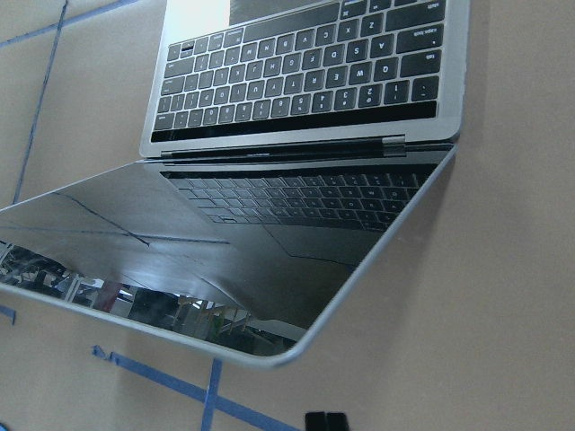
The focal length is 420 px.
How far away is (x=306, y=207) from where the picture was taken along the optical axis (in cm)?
30.9

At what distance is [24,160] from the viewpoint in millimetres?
563

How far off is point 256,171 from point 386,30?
143 mm

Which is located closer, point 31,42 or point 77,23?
point 77,23

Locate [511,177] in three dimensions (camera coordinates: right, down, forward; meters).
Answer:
(0.130, -0.022, 0.242)

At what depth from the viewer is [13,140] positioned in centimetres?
59.1

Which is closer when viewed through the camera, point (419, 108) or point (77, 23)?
point (419, 108)

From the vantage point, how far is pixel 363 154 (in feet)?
0.95

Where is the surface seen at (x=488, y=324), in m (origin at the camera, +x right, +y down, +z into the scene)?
(0.112, 0.062, 0.234)

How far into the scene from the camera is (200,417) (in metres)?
0.33

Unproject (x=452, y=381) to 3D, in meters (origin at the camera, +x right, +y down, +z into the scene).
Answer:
(0.094, 0.096, 0.238)

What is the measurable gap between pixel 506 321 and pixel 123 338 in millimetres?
323

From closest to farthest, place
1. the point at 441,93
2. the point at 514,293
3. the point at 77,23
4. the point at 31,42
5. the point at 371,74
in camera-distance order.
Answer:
the point at 514,293 → the point at 441,93 → the point at 371,74 → the point at 77,23 → the point at 31,42

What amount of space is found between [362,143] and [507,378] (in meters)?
0.17

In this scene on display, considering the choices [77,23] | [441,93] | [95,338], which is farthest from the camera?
[77,23]

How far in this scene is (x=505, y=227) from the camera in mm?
239

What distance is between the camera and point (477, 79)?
0.26m

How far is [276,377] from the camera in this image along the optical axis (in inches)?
11.69

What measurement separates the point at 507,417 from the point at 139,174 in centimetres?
36.6

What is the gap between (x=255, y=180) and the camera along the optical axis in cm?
33.9

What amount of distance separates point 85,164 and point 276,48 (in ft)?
0.89

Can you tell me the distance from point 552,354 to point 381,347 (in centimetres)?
9.2

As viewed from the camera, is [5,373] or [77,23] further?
[77,23]
